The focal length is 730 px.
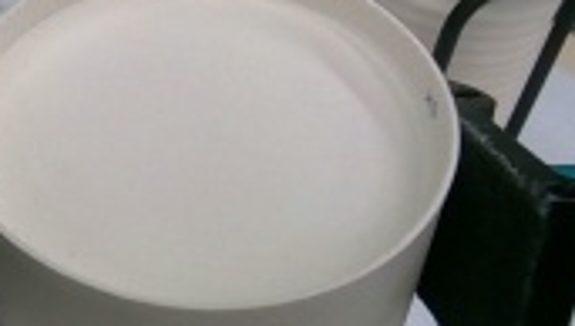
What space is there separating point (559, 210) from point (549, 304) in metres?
0.01

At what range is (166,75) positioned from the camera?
9.5cm

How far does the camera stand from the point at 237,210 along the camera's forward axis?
83 mm

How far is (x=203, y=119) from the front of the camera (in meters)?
0.09

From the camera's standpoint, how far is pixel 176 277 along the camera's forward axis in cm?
7.6

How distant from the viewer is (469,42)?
276 millimetres

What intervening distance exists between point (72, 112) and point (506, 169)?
5.1 cm

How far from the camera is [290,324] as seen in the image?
0.250 ft

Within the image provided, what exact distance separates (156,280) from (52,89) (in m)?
0.03

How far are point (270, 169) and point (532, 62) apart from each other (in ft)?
0.79

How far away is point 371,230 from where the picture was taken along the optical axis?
3.34 inches

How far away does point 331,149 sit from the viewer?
0.298ft

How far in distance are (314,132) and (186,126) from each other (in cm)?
1.6

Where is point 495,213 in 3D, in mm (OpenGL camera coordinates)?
(23, -6, -89)

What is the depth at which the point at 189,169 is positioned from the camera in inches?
3.36

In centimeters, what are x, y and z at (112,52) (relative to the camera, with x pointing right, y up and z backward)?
(-2.3, 1.5, -9.6)

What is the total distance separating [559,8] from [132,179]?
247mm

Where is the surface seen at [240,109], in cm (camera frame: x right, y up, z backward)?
(-0.6, 0.7, -9.3)
